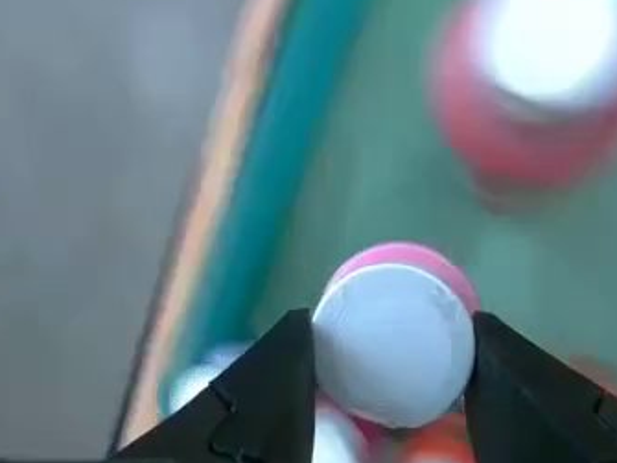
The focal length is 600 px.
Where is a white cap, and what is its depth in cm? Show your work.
Position in the image: (393, 320)
Opposite edges: (394, 264), (394, 425)
Size in pixels = 425 − 264 = 161 px
True size ≈ 2.6 cm
Distance = focal length × true size / size in pixels = 600 × 2.6 / 161 = 9.7 cm
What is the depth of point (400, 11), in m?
0.274
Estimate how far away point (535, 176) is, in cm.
13.7
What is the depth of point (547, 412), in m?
0.070
